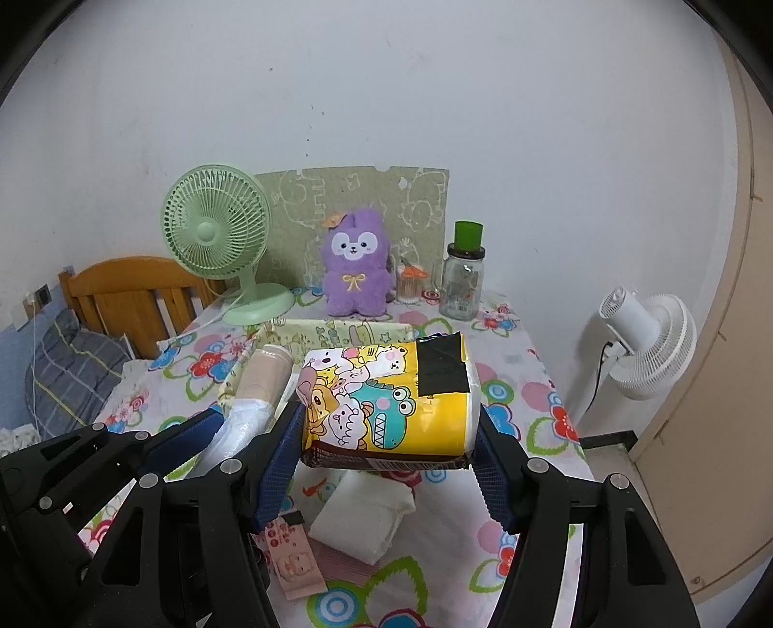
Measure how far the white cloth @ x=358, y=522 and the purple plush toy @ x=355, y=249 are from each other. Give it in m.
roughly 0.471 metres
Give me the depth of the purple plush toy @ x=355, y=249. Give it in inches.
roughly 22.1 inches
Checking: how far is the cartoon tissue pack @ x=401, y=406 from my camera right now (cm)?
roughly 9.7 centimetres
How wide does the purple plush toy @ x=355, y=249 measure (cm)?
roughly 12.2 centimetres
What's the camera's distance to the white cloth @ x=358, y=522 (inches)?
roughly 9.1 inches
